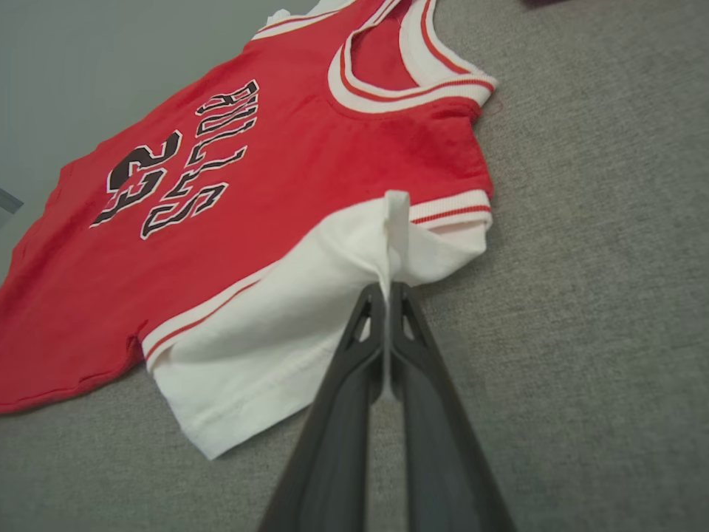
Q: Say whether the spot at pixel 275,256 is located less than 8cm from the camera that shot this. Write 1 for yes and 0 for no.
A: 0
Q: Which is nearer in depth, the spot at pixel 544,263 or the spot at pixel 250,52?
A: The spot at pixel 544,263
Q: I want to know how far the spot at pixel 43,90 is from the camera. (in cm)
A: 66.6cm
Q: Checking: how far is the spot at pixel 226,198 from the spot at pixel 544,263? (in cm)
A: 16.1cm
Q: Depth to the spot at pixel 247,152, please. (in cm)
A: 21.7cm
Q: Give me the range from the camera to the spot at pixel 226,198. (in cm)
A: 20.1cm
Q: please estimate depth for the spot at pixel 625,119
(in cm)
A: 12.4cm
